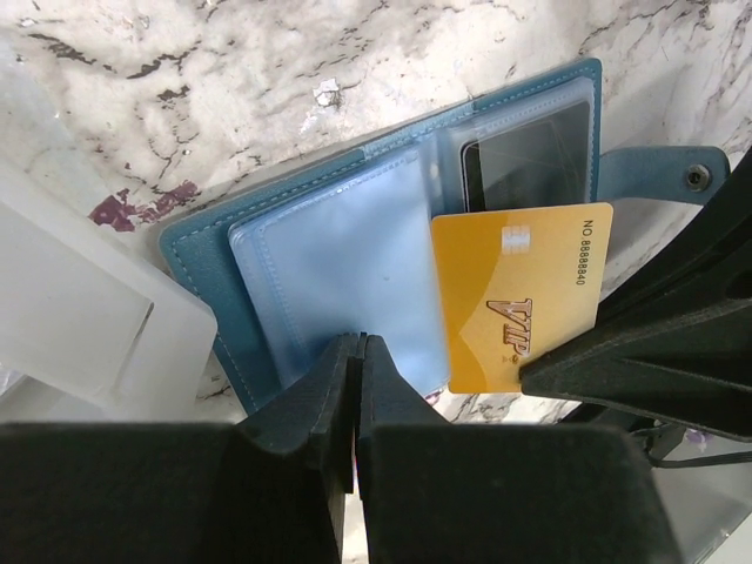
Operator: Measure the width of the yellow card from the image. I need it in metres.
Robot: Around 0.053 m, I'd say.
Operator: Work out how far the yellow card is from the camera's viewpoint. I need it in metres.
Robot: 0.159 m from the camera.
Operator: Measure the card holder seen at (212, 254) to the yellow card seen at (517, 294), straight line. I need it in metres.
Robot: I'd say 0.100 m.
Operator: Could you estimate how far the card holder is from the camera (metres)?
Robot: It's 0.119 m away.
